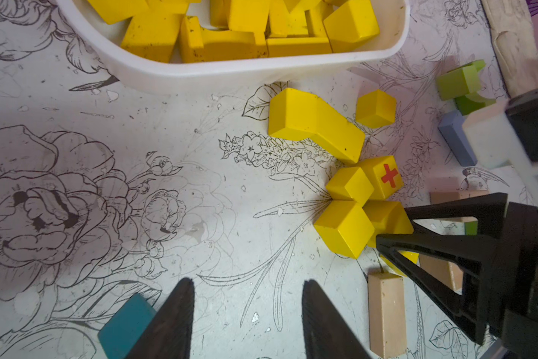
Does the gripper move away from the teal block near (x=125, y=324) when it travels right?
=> Yes
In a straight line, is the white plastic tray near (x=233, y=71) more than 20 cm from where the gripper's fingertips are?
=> No
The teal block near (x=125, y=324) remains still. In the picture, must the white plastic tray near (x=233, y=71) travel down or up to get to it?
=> Down
